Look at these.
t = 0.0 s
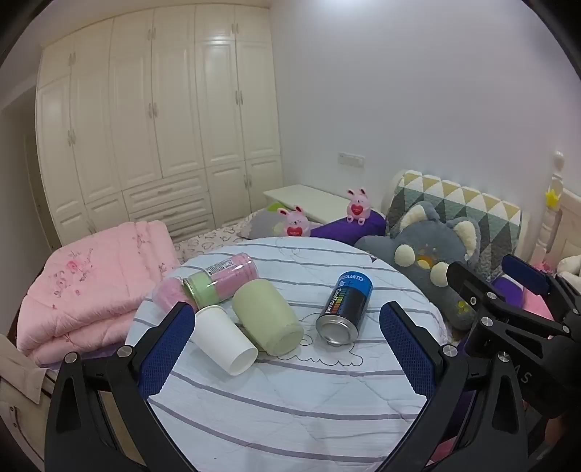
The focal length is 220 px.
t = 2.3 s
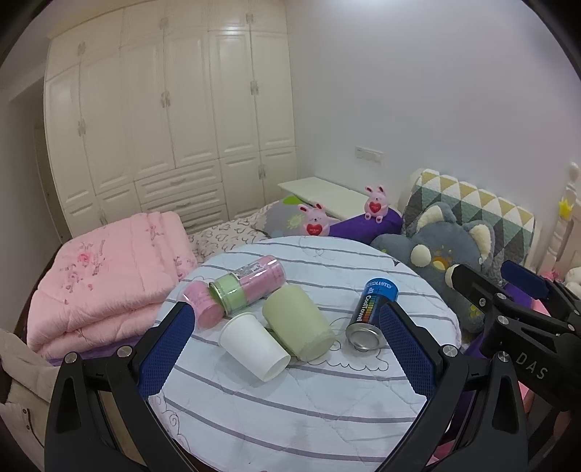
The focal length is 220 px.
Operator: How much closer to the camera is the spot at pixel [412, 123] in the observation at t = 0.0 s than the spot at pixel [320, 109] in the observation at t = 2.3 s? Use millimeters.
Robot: 681
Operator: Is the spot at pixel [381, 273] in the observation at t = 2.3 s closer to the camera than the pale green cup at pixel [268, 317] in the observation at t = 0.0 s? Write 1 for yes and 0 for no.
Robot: 0
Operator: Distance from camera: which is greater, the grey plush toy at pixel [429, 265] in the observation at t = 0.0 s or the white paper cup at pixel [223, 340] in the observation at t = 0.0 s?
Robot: grey plush toy
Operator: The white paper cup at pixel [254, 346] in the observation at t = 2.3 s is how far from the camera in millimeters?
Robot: 267
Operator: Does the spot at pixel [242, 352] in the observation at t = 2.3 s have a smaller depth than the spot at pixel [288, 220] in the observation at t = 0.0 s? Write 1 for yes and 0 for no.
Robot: 1
